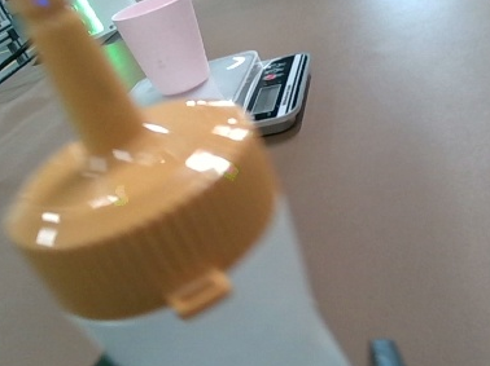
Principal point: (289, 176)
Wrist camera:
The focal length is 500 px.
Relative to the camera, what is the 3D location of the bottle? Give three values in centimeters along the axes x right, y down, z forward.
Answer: (-1.9, 3.0, 11.6)
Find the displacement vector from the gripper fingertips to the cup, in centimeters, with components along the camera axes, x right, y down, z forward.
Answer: (-10.2, -18.3, 28.5)
